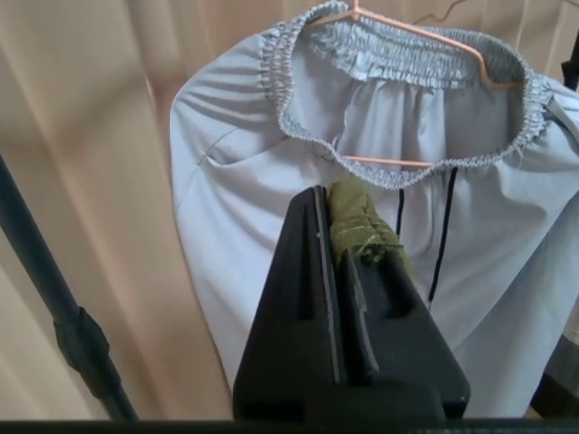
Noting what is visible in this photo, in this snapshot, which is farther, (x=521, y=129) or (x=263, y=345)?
(x=521, y=129)

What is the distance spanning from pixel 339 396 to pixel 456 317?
1.416ft

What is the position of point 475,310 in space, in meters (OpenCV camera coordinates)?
(0.207, 0.104, 0.438)

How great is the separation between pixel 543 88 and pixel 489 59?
4.8 centimetres

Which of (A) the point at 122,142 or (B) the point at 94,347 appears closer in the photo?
(B) the point at 94,347

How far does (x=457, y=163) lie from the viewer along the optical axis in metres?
0.329

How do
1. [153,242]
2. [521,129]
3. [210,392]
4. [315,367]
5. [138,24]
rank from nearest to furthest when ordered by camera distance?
[315,367] < [521,129] < [138,24] < [153,242] < [210,392]

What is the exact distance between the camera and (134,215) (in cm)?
52.3

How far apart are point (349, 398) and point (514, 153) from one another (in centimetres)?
33.5

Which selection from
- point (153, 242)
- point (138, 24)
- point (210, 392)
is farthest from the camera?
point (210, 392)

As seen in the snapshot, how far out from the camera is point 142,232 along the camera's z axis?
0.540m

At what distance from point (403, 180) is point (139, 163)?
1.003 feet

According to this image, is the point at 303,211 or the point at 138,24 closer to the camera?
the point at 303,211

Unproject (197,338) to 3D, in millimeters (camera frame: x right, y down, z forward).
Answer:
(-158, 206, 675)

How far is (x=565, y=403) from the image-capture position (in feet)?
3.003

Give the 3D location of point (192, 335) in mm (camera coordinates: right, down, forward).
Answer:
(-165, 201, 672)

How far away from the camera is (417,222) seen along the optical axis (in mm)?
389

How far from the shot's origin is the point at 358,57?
351mm

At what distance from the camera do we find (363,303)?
87 mm

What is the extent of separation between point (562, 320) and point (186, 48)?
510 millimetres

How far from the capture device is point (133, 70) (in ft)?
1.347

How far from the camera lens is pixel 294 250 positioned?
0.334 feet

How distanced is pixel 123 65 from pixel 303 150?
20.4 centimetres
